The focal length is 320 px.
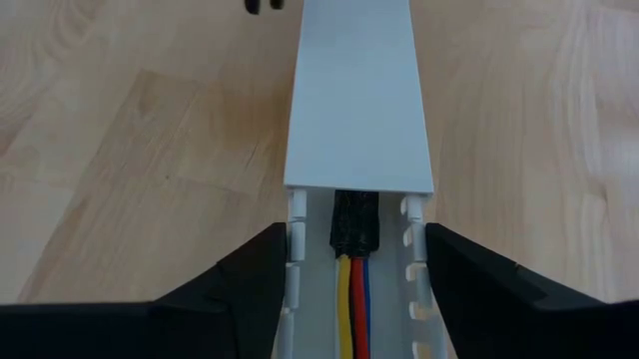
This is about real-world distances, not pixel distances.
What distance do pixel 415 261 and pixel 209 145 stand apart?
117mm

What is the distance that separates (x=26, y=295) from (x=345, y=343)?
0.137 meters

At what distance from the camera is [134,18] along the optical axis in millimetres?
196

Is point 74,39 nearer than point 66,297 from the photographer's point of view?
No

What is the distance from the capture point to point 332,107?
0.118 metres

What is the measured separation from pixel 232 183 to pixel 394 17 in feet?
0.348

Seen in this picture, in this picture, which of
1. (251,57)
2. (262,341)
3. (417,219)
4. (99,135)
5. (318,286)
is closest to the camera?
(262,341)

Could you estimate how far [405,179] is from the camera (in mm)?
106

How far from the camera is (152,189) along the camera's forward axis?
0.514 feet

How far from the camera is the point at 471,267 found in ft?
0.245

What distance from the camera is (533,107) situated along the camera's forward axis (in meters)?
0.182

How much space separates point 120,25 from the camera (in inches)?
7.63

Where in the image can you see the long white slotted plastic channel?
[409, 298]

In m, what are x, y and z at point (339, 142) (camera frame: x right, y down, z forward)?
(0.006, -0.013, 0.111)

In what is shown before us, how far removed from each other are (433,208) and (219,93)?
129 mm

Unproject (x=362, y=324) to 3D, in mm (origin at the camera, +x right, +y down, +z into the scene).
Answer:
(16, 54, 123)

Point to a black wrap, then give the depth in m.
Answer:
(355,228), 0.126 m

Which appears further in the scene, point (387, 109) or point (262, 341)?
point (387, 109)

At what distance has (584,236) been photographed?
155 millimetres
